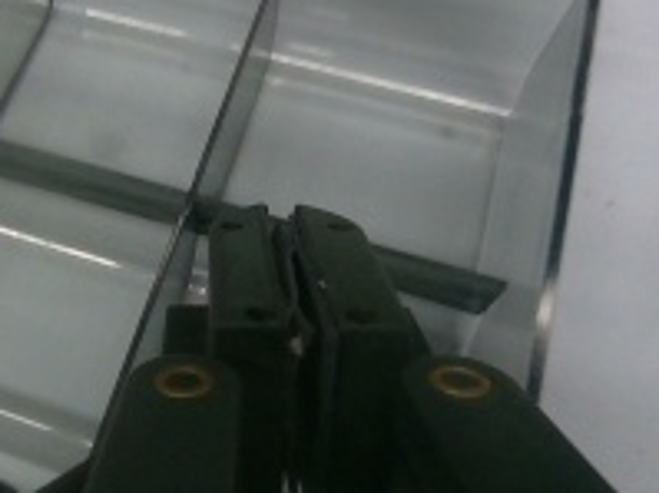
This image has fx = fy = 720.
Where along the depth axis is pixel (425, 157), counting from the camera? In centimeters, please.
It's roughly 17.2 cm from the lens.

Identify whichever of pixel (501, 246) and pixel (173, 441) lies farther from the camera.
Pixel (501, 246), it's more distant.

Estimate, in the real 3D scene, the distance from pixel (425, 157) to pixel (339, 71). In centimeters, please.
Looks like 2.9 cm.

